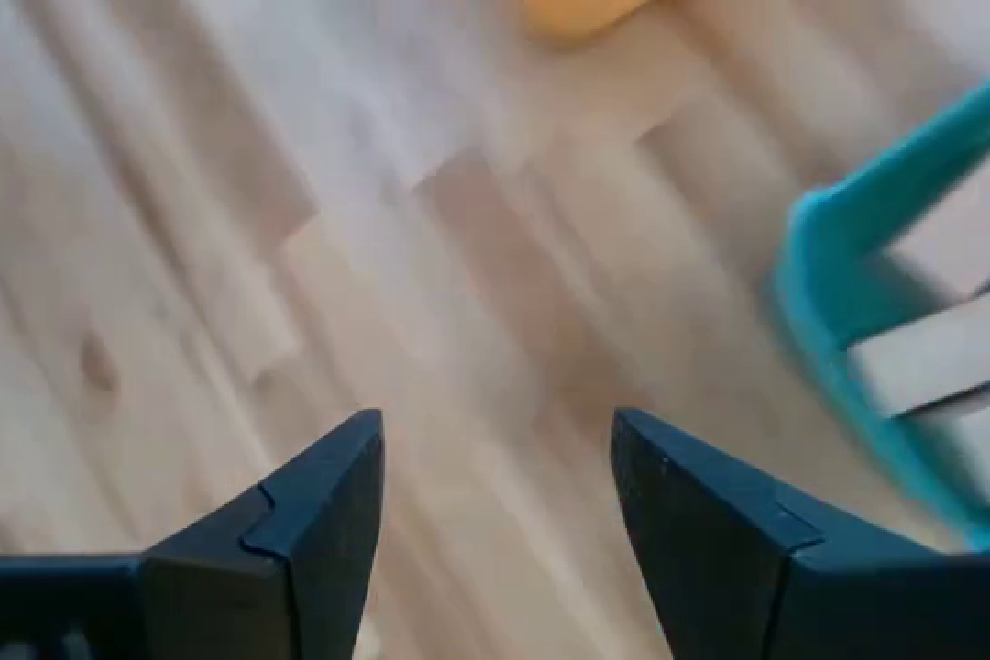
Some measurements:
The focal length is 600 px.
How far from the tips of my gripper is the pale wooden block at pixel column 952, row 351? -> Approx. 19.7 centimetres
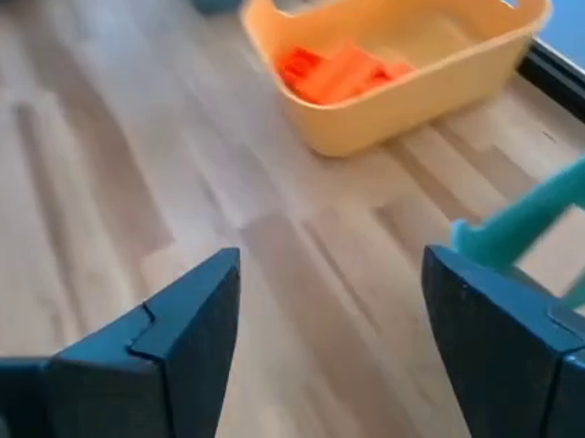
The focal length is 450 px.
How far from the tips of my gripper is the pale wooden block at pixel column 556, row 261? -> Approx. 21.9 centimetres
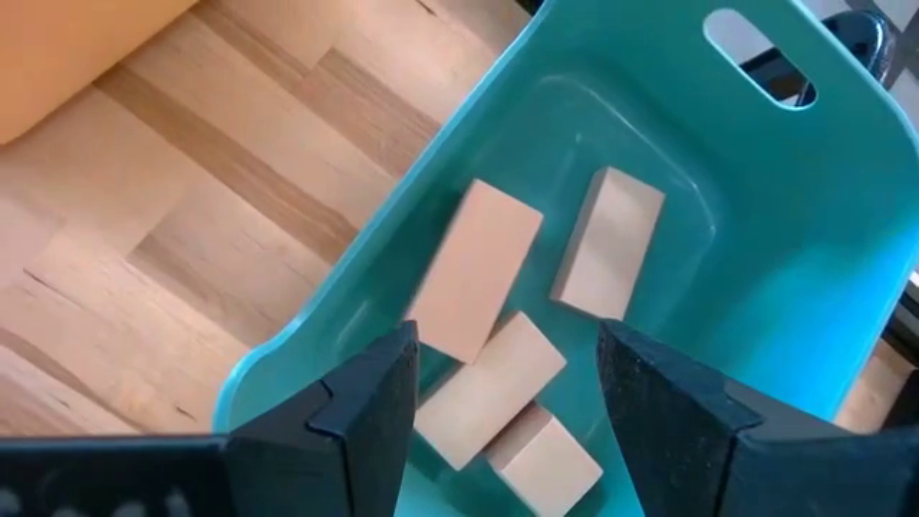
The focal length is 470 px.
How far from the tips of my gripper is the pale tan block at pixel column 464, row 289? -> Approx. 5.8 centimetres
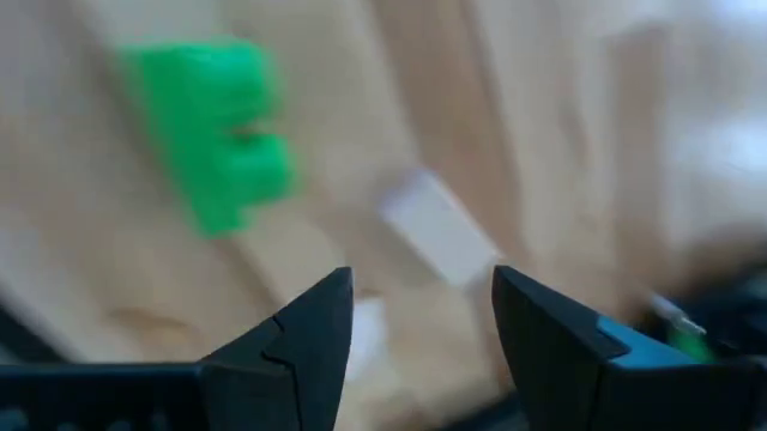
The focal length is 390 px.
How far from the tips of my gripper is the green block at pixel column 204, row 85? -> Approx. 9.9 centimetres
